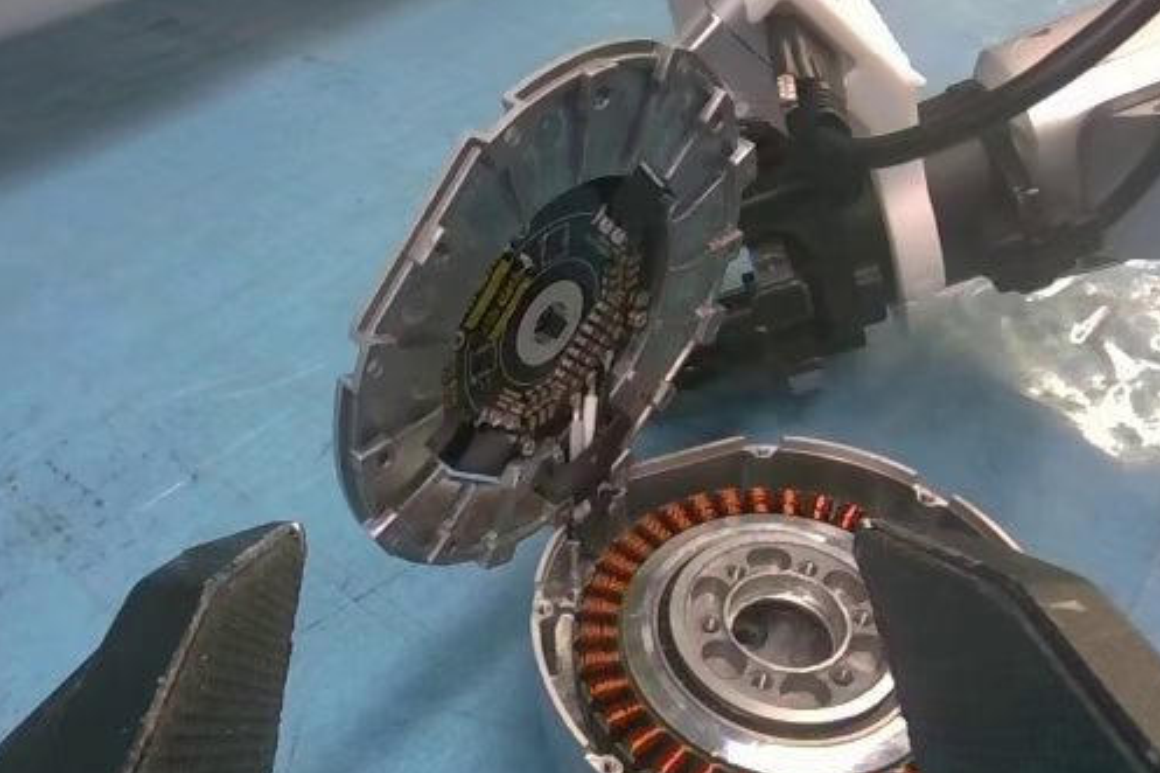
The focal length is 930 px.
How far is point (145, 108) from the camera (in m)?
0.448
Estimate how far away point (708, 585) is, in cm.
18.4
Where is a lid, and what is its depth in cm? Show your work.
Location: (533, 323)
Edge pixels: (398, 554), (696, 57)
Span in the image = √((696 − 398)² + (554 − 57)²) = 579 px
Real span ≈ 8.9 cm
Depth = focal length × real span ÷ span in the image = 930 × 8.9 ÷ 579 = 14.3 cm
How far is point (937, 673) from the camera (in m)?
0.088
